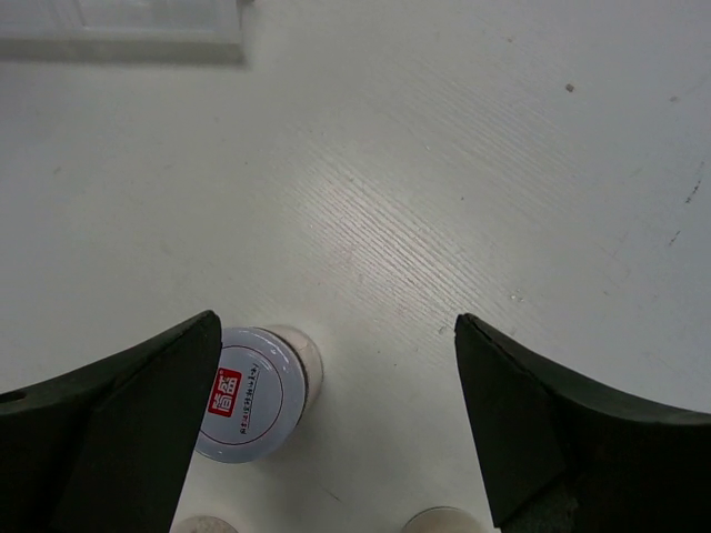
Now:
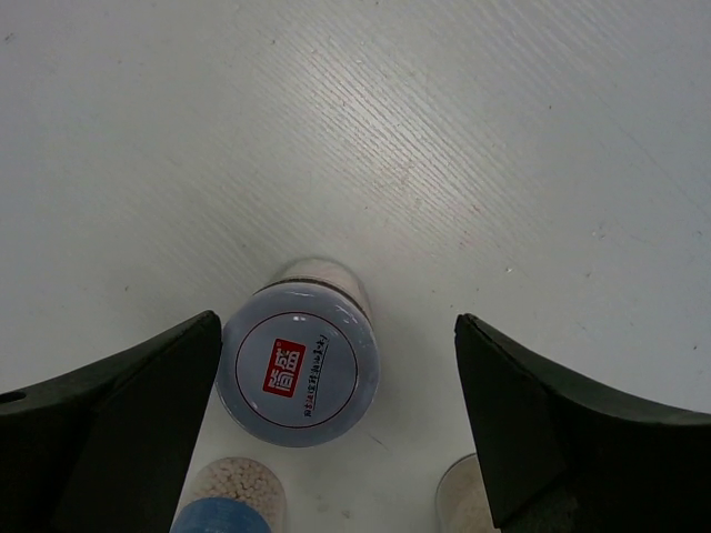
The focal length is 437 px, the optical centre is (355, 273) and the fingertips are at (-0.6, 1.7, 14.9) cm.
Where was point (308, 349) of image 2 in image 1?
[244, 376]
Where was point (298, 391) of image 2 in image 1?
[235, 411]
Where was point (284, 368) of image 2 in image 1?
[225, 392]
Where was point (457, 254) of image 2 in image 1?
[396, 319]
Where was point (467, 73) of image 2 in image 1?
[395, 177]
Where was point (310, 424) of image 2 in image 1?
[245, 441]
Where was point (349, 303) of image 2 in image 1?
[279, 341]
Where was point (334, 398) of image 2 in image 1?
[264, 418]
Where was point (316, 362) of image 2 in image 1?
[249, 386]
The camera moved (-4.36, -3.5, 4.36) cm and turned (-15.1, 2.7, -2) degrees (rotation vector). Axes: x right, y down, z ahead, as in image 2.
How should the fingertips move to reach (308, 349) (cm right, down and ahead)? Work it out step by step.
In image 1: (244, 376)
Lens distortion: small
Corrected for the turn = (244, 376) rotated by (15.1, -2.7, 2) degrees = (223, 255)
Shift in y = 255 − 349 = -94 px
Pixels from centre = 255 − 273 = -18 px
Depth = (focal length × move down − pixels from centre × move ahead) ÷ shift = (437 × (-3.5) − (-18) × 4.36) ÷ (-94) = (-1529.5 − (-78.48)) ÷ (-94) = -1451.02 ÷ (-94) = 15.4 cm
Right of the camera = (x − centre x) × depth ÷ focal length = (308 − 355) × 15.4 ÷ 437 = -1.7 cm
Down from the camera = (y − centre y) × depth ÷ focal length = (349 − 273) × 15.4 ÷ 437 = 2.7 cm
Offset = (right, down, depth) − fingertips = (-1.7, 2.7, 15.4) − (-0.6, 1.7, 14.9) = (-1.1, 1.0, 0.5) cm
Would closing now pinch that exact spot? maybe
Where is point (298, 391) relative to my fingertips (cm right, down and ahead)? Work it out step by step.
In image 1: (235, 411)
Lens distortion: small
Corrected for the turn = (235, 411) rotated by (15.1, -2.7, 2) degrees = (216, 288)
Shift in y = 288 − 391 = -103 px
Pixels from centre = 288 − 273 = 15 px
Depth = (focal length × move down − pixels from centre × move ahead) ÷ shift = (437 × (-3.5) − 15 × 4.36) ÷ (-103) = (-1529.5 − 65.4) ÷ (-103) = -1594.9 ÷ (-103) = 15.5 cm
Right of the camera = (x − centre x) × depth ÷ focal length = (298 − 355) × 15.5 ÷ 437 = -2.0 cm
Down from the camera = (y − centre y) × depth ÷ focal length = (391 − 273) × 15.5 ÷ 437 = 4.2 cm
Offset = (right, down, depth) − fingertips = (-2.0, 4.2, 15.5) − (-0.6, 1.7, 14.9) = (-1.4, 2.5, 0.6) cm
Would closing now pinch that exact spot? no
